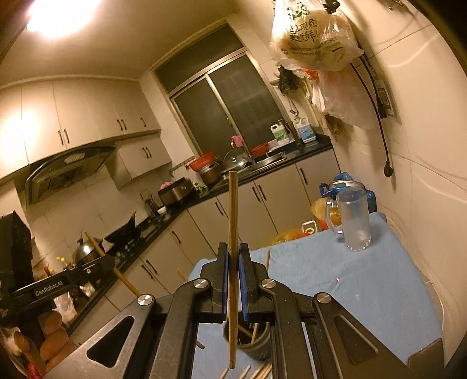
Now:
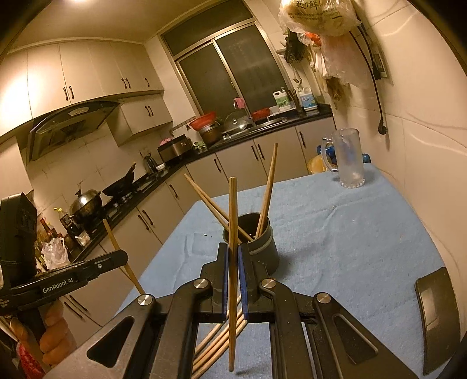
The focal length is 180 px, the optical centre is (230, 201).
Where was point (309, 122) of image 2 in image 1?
[309, 157]
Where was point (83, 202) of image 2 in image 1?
[86, 251]
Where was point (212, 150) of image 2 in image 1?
[212, 193]
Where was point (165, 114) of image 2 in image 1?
[164, 155]
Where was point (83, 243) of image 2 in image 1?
[88, 294]
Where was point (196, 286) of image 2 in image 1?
on the gripper
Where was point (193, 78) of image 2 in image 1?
[189, 116]
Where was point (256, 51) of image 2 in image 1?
[250, 83]
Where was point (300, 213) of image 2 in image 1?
[303, 287]
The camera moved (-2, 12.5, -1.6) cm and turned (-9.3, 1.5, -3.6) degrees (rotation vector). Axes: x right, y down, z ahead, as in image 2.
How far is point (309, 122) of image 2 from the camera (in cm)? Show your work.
Match in image 1: (309, 157)
Lens distortion: too large to triangulate
Estimated depth: about 121.4 cm
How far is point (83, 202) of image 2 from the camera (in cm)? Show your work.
Match in image 1: (86, 251)
Lens distortion: too large to triangulate
Estimated depth: about 92.0 cm
